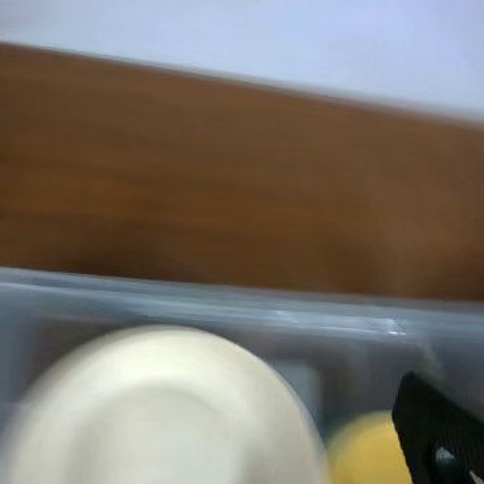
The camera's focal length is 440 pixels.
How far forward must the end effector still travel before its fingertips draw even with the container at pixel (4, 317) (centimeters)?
Approx. 20 centimeters.
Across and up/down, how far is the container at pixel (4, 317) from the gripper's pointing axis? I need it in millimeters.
It's 144 millimeters left and 127 millimeters down.
